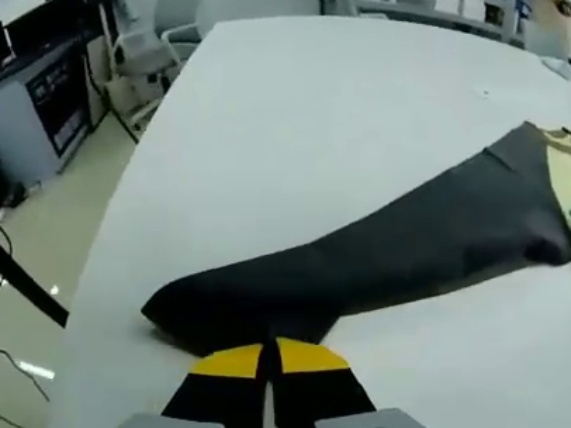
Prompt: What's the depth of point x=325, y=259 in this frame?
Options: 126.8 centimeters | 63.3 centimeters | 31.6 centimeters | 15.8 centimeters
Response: 15.8 centimeters

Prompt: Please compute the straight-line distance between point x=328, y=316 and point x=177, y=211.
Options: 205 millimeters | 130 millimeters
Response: 130 millimeters

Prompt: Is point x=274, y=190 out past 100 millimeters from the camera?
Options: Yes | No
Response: Yes

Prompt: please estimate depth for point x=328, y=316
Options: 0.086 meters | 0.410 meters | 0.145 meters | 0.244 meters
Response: 0.145 meters

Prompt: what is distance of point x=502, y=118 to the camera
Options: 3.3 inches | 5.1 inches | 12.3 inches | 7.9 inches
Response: 12.3 inches

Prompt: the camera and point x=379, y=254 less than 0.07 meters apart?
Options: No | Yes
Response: No

